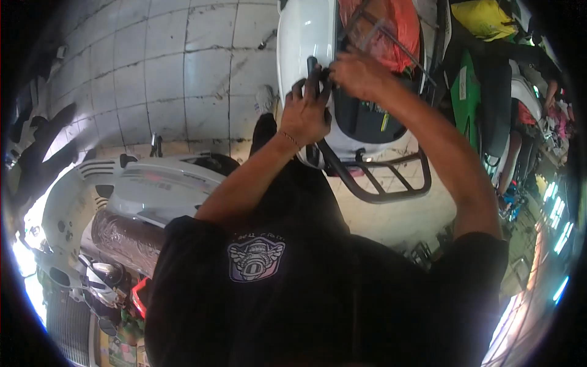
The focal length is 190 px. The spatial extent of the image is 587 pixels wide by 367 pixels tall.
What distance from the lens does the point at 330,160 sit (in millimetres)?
393

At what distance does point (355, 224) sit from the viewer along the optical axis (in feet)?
6.643

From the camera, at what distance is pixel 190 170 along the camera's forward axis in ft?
2.310

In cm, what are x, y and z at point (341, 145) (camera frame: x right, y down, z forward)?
(13.5, -10.2, 52.1)

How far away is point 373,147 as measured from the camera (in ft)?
1.746

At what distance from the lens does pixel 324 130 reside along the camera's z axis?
378mm

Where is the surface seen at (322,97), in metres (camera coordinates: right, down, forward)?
(0.058, -0.173, 0.360)

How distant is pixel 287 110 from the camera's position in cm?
36.4

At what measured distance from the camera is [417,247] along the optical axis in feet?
10.305

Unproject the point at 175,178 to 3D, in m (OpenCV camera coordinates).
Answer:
(-0.475, -0.012, 0.647)

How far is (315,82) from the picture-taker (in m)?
0.348

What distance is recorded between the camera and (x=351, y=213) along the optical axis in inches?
73.18
